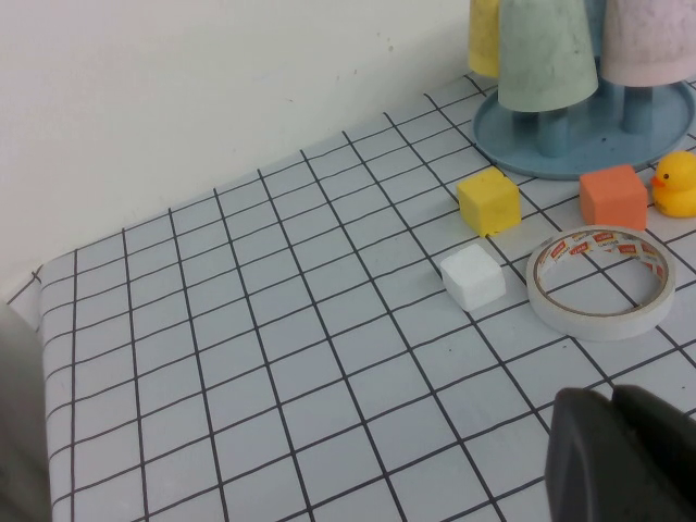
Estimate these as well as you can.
Euclidean the white foam cube at pixel 472,276–the small yellow-orange rubber duck at pixel 675,176: 15.8 cm.
the white foam cube at pixel 472,276 measured width: 3.9 cm.
